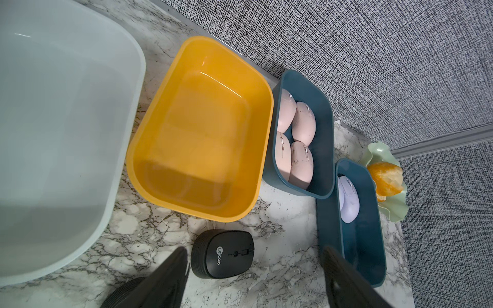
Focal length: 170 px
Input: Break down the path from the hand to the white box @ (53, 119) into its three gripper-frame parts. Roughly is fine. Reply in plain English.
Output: Go 22 centimeters left, 4 centimeters up and 13 centimeters forward.
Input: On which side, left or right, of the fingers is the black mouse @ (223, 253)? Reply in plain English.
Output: The answer is left.
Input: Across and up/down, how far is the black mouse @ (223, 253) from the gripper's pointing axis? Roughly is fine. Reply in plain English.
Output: To line the gripper up with the black mouse @ (223, 253) in its own frame, it should move 4 centimeters left and 12 centimeters down.
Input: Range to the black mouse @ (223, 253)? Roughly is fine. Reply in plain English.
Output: 23 centimeters.
